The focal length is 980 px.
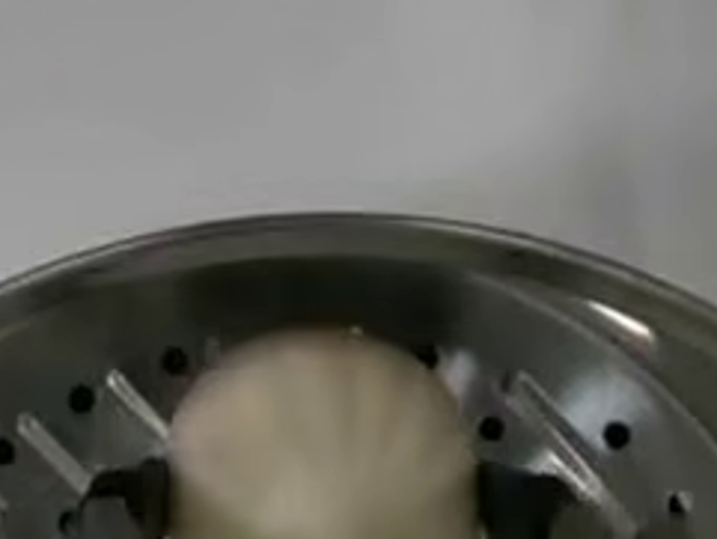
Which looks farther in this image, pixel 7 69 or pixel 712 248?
pixel 712 248

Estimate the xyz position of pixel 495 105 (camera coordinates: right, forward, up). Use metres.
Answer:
(0.055, 0.404, 0.067)

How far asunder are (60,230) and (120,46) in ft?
0.25

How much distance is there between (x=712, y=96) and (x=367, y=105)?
147mm

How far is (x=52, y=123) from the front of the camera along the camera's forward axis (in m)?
0.37

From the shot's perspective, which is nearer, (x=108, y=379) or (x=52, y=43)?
(x=108, y=379)

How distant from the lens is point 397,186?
0.40 meters

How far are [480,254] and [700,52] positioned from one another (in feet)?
0.88

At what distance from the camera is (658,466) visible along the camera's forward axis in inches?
10.57

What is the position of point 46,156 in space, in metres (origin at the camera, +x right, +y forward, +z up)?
(-0.123, 0.372, 0.044)

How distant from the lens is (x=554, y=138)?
40.8 centimetres

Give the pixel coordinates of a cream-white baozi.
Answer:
[316, 448]

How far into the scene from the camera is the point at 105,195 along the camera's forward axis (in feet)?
1.24

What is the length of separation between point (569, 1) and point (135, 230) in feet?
0.66

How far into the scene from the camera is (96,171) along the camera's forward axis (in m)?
0.38

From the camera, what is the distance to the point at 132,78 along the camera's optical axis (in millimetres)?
378

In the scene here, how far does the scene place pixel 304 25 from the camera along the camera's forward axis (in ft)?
1.28

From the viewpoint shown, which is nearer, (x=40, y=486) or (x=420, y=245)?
(x=420, y=245)
